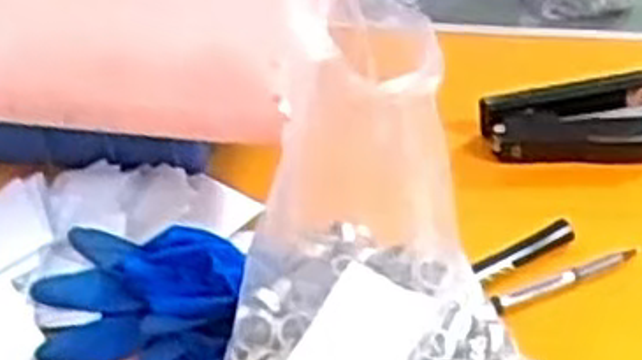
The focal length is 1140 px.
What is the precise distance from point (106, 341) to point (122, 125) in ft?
0.423

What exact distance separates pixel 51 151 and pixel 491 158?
30.2 cm

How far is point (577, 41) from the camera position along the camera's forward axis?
32.11 inches

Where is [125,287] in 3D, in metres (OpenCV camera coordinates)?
(-0.115, 0.064, 0.688)

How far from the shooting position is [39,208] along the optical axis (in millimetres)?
751

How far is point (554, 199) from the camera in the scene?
2.431 ft

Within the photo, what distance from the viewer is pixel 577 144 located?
29.38 inches

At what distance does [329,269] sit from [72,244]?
0.174 meters

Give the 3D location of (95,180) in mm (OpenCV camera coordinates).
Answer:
(-150, 0, 779)

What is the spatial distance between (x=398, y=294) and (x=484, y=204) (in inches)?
6.07

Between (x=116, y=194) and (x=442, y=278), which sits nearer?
(x=442, y=278)

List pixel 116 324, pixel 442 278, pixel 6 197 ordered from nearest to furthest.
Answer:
pixel 442 278 < pixel 116 324 < pixel 6 197

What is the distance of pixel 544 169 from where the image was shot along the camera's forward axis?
0.751 metres

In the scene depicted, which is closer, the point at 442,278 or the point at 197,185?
the point at 442,278

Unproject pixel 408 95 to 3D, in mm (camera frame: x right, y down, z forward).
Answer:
(38, -36, 490)

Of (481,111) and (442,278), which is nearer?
(442,278)

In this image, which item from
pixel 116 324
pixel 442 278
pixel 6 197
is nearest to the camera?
pixel 442 278

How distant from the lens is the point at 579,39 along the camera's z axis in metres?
0.818

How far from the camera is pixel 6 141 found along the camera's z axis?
79.4cm

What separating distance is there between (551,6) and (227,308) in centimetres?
137.6

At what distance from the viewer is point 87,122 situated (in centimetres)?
70.4

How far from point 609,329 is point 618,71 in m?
0.194

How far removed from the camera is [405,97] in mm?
491
